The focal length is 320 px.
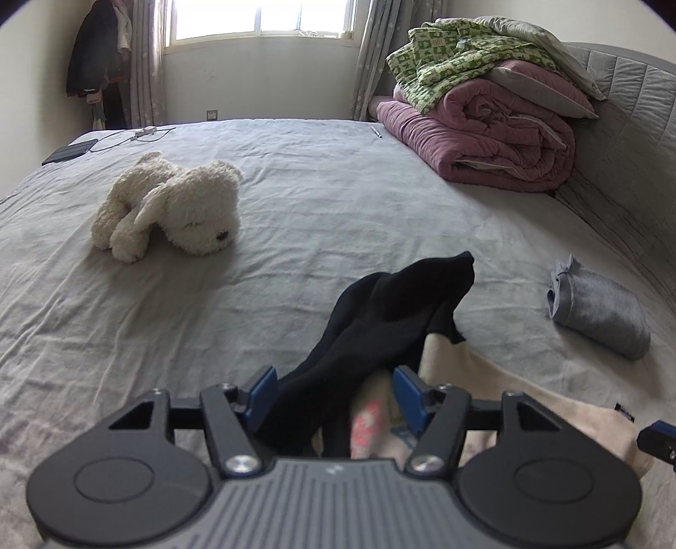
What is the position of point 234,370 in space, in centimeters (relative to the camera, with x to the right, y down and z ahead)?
(-9.7, 7.1, 29.3)

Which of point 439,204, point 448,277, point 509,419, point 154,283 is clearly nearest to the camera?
point 509,419

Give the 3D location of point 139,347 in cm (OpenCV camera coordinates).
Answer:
(-21.2, 5.5, 29.4)

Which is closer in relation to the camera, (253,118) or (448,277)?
(448,277)

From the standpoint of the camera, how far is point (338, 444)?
212mm

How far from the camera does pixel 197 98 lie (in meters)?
1.863

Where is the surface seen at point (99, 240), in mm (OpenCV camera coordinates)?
(-379, -91, 401)

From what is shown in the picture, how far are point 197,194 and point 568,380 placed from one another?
1.773ft

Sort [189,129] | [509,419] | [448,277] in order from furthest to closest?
[189,129]
[448,277]
[509,419]

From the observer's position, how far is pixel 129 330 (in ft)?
1.010

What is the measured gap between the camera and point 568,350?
0.346 metres

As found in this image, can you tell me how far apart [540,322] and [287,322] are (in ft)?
1.136

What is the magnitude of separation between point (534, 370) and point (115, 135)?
1.660 meters

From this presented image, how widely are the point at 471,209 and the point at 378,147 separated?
452 millimetres

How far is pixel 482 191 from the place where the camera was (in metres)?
0.743

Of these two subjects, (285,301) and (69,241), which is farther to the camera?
(69,241)

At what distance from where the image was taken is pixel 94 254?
411 millimetres

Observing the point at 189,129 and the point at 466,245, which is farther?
the point at 189,129

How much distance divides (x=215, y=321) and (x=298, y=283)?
0.379ft

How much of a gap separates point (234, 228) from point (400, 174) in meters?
0.492

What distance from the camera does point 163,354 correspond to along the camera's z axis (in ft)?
0.964

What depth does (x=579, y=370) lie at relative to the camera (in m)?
0.319

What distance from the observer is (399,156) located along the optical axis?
2.814 feet
